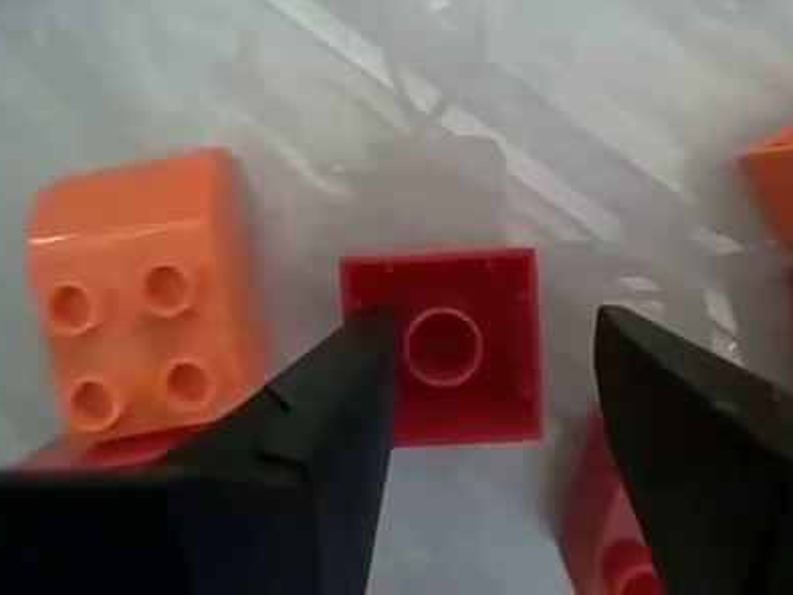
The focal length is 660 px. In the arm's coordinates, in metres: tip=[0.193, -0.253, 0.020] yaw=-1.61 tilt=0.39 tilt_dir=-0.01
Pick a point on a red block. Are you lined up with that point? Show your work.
Red block: pixel (459, 295)
Spot straight below the gripper: (489, 343)
Gap right in the image ≈ -0.005 m
Gap up in the image ≈ 0.008 m
Image right, in the arm's axes = (cos(yaw), sin(yaw)) = (cos(-1.61), sin(-1.61)) = (-0.039, -0.999)
Image up, in the arm's axes = (-sin(yaw), cos(yaw)) = (0.999, -0.039)
Move = gap right × image right + gap up × image up = -0.005 × (-0.039, -0.999) + 0.008 × (0.999, -0.039) = (0.008, 0.005) m
Goal = tip + move = (0.193, -0.253) + (0.008, 0.005) = (0.201, -0.248) m
Distance to move = √(0.008² + 0.005²) = 0.009 m
Lined up (within 0.02 m)? 0.009 < 0.02, so yes
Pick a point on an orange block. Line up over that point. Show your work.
Orange block: pixel (136, 239)
Spot straight below the gripper: (489, 343)
Gap right in the image ≈ -0.058 m
Gap up in the image ≈ 0.017 m
Image right, in the arm's axes = (cos(yaw), sin(yaw)) = (cos(-1.61), sin(-1.61)) = (-0.039, -0.999)
Image up, in the arm's axes = (-sin(yaw), cos(yaw)) = (0.999, -0.039)
Move = gap right × image right + gap up × image up = -0.058 × (-0.039, -0.999) + 0.017 × (0.999, -0.039) = (0.019, 0.057) m
Goal = tip + move = (0.193, -0.253) + (0.019, 0.057) = (0.212, -0.196) m
Distance to move = √(0.019² + 0.057²) = 0.060 m
Lined up already (within 0.02 m)? 0.060 ≥ 0.02, so no
